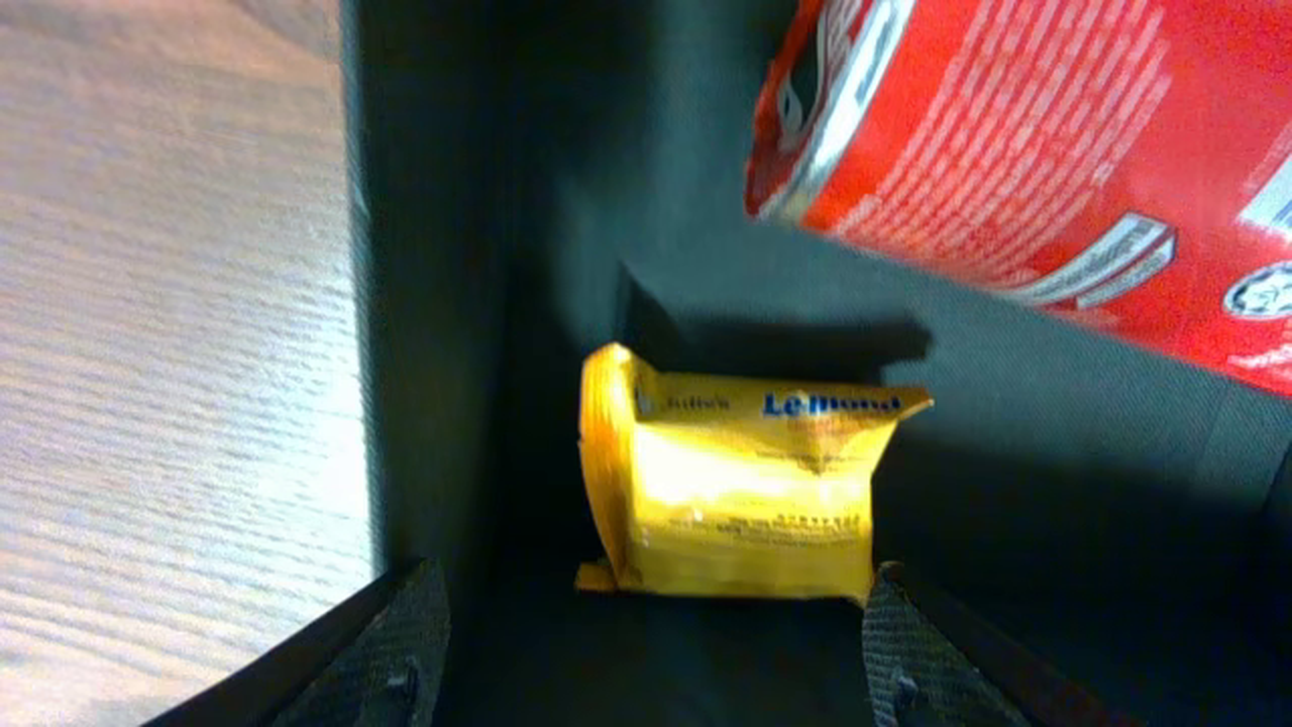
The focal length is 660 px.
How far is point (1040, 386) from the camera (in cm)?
15.8
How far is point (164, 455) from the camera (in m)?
0.177
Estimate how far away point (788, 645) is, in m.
0.144
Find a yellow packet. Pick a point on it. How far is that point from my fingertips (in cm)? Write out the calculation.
Where the fingertips would meet: pixel (644, 596), depth ≈ 9.5 cm
Yellow packet: pixel (729, 461), depth ≈ 13.8 cm
Forward = object depth - fingertip depth = 13.8 - 9.5 = 4.3 cm
Right of the fingertips ≈ 1.8 cm
Down from the fingertips ≈ -1.3 cm
Total distance = √(forward² + right² + down²) = √(4.3² + 1.8² + (-1.3)²) = 4.8 cm
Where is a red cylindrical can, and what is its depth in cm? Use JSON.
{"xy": [1034, 144], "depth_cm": 7.8}
